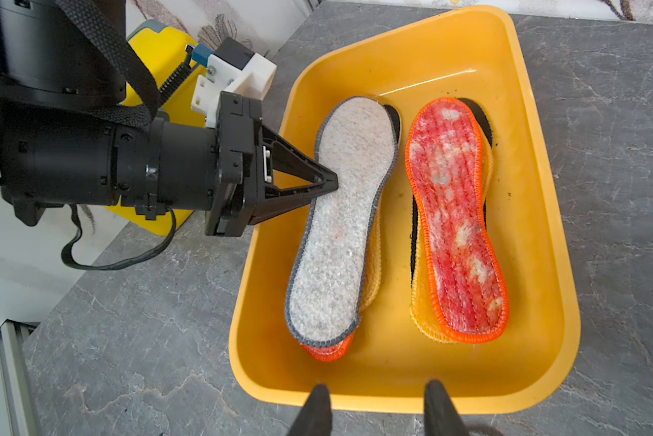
**Could you estimate how far the felt insole @ <359, 131> is from the fingertips of the gripper? Use centimeters. Roughly is fine.**
About 29 cm

